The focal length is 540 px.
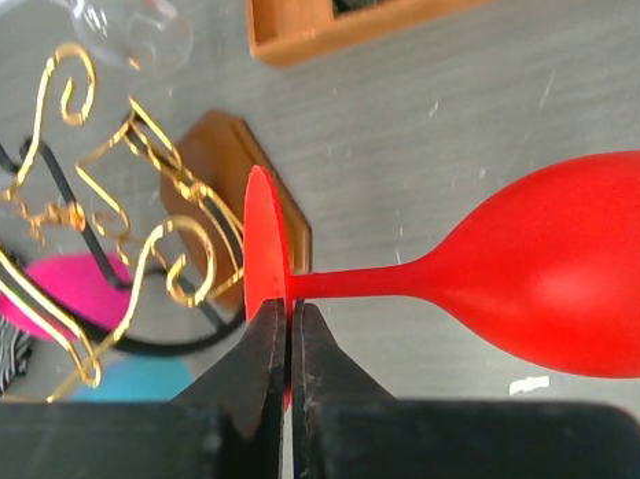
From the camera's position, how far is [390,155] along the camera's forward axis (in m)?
0.502

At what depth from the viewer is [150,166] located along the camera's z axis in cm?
64.2

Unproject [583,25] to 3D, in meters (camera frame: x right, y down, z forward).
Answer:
(0.206, -0.168, 0.430)

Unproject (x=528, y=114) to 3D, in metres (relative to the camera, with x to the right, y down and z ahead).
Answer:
(0.170, -0.102, 0.448)

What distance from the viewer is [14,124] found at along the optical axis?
0.770 meters

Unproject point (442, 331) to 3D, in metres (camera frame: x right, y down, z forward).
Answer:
(0.108, 0.081, 0.477)

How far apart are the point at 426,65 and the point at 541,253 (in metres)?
0.376

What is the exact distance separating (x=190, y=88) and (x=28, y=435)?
62.5 cm

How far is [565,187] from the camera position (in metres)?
0.158

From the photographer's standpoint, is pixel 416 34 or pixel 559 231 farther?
pixel 416 34

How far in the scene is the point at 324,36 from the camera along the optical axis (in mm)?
494

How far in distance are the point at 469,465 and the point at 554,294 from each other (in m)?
0.126

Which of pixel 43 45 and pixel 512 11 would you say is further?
pixel 43 45

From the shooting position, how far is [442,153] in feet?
1.573

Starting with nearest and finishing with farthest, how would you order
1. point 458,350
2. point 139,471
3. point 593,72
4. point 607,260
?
point 139,471 < point 607,260 < point 593,72 < point 458,350

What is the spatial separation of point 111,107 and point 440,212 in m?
0.441

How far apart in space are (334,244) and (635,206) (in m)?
0.387

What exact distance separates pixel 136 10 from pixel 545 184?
14.70 inches

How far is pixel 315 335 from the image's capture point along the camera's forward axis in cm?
11.2

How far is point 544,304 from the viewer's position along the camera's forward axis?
0.147 m

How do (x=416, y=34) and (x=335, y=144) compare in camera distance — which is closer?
(x=416, y=34)

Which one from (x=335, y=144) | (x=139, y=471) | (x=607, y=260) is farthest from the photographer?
(x=335, y=144)

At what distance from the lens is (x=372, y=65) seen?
0.512m
